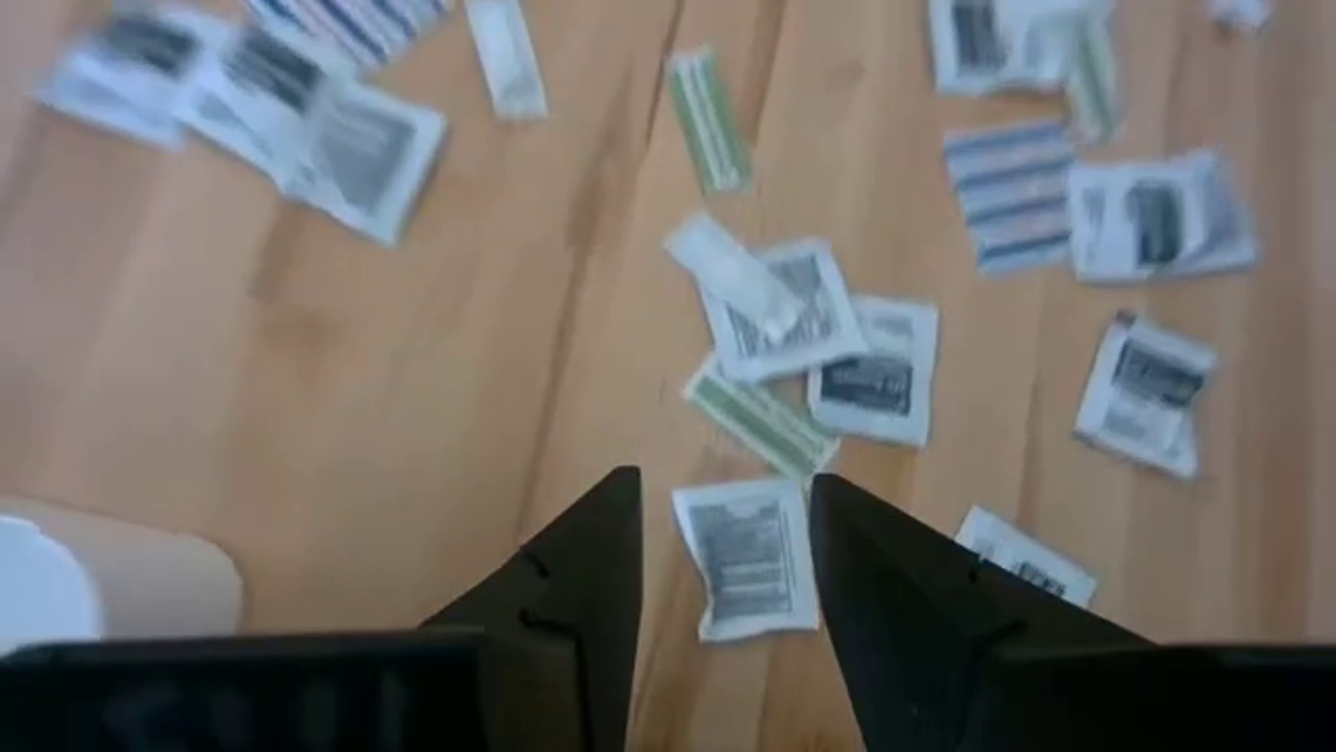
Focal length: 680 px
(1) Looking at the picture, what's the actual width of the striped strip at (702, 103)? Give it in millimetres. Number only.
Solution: 22
